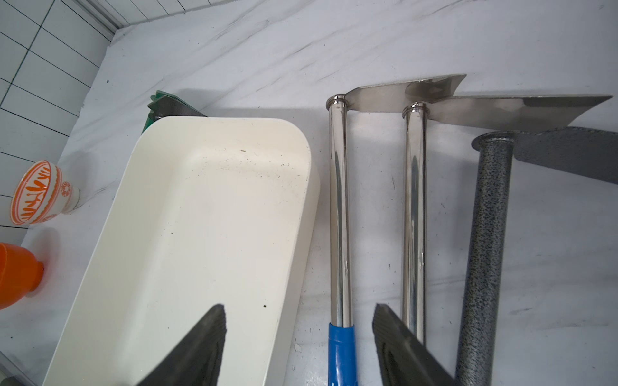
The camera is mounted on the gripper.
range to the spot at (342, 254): 22.9 centimeters
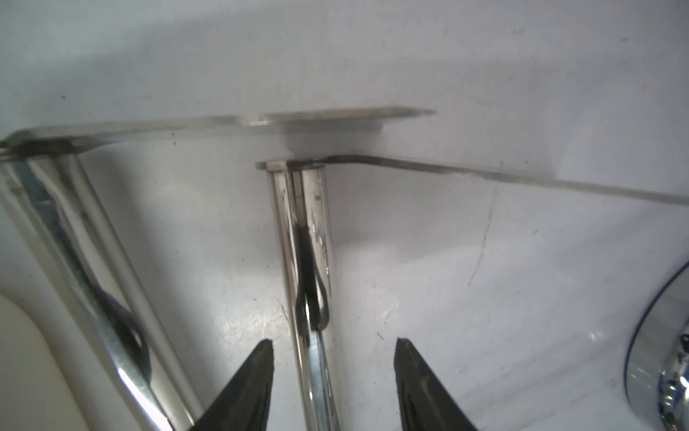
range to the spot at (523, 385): 15.1 centimeters
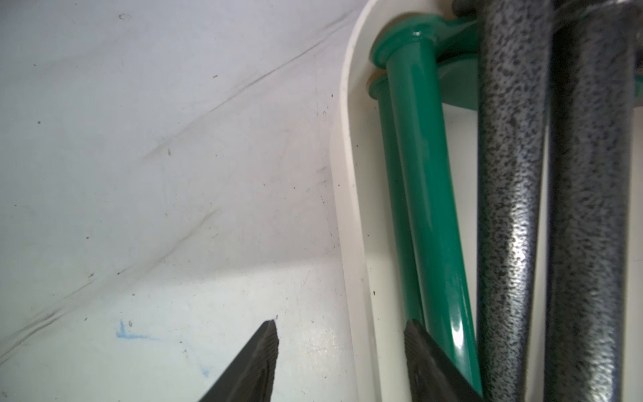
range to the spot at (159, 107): 13.5 centimeters
